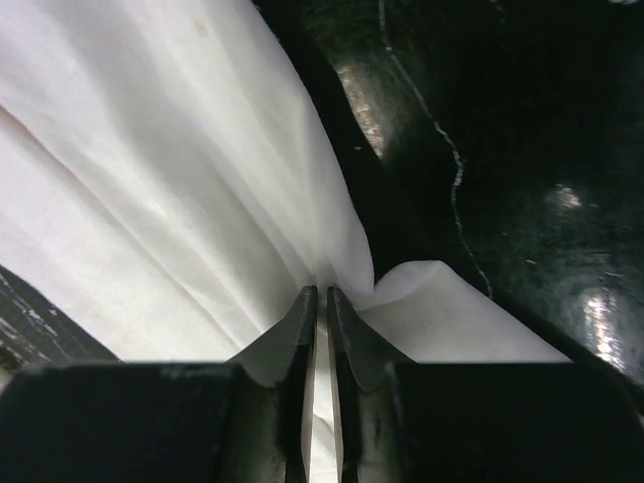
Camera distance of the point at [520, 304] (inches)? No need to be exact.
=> 5 in
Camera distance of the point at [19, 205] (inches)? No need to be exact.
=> 8 in
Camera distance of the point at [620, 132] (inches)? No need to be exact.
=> 3 in
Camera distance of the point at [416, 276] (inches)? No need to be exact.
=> 5 in
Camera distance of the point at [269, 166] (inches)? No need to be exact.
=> 5 in
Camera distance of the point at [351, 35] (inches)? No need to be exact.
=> 4 in
